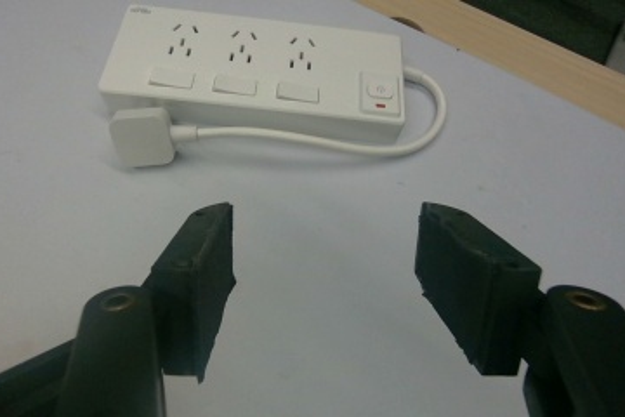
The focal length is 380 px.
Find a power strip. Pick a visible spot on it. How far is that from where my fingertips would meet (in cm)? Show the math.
Where the fingertips would meet: pixel (320, 230), depth ≈ 11.2 cm
Power strip: pixel (228, 70), depth ≈ 26.8 cm
Forward = object depth - fingertip depth = 26.8 - 11.2 = 15.6 cm
Right of the fingertips ≈ -5.3 cm
Down from the fingertips ≈ -10.4 cm
Distance = √(forward² + right² + down²) = √(15.6² + (-5.3)² + (-10.4)²) = 19.5 cm
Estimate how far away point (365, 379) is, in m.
0.212
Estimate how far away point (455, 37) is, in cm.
36.3
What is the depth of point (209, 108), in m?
0.261
